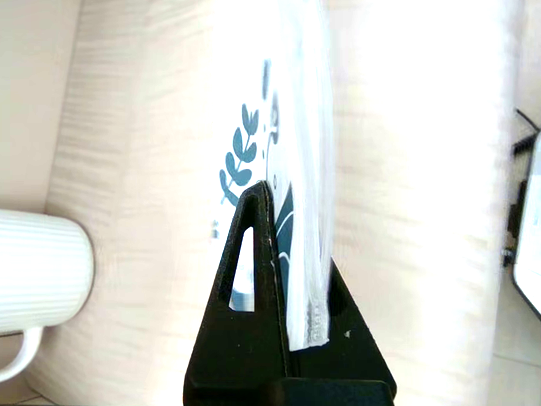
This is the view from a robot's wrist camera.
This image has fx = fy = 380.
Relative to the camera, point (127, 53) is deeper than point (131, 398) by 56mm.
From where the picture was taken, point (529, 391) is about 808mm away.
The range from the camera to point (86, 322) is 301mm.
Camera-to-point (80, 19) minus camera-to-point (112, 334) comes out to 80mm.
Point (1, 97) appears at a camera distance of 313mm.
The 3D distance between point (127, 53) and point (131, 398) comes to 281mm.
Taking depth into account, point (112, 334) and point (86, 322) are 34mm apart.
